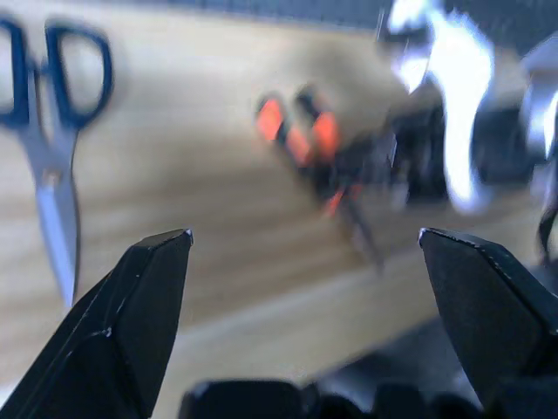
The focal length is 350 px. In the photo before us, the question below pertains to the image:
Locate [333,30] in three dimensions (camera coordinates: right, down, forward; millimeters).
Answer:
(59, -196, 371)

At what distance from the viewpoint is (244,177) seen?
0.870ft

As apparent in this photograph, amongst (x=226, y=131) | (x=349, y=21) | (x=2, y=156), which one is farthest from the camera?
(x=349, y=21)

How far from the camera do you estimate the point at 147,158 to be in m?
0.23

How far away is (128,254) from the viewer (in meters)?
0.08

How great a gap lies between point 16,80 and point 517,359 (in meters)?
0.27

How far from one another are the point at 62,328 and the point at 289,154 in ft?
0.79

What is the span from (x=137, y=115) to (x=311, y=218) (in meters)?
0.15

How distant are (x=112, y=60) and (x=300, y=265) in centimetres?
20.3

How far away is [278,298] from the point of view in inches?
10.16

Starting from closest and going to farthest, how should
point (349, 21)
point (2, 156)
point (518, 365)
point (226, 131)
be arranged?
point (518, 365) < point (2, 156) < point (226, 131) < point (349, 21)

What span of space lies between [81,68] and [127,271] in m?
0.22

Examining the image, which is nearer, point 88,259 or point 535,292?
point 535,292

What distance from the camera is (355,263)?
0.977ft

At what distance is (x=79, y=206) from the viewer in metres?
0.21

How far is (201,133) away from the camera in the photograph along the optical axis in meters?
0.26

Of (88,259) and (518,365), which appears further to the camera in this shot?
(88,259)

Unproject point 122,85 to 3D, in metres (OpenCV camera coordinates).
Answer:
(-0.112, -0.090, 0.244)

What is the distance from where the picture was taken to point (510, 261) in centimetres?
7.5

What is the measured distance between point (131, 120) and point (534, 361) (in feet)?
0.81

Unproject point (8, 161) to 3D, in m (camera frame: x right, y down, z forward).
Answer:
(-0.158, -0.029, 0.197)

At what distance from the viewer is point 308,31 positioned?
0.35 metres

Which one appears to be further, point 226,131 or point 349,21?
point 349,21
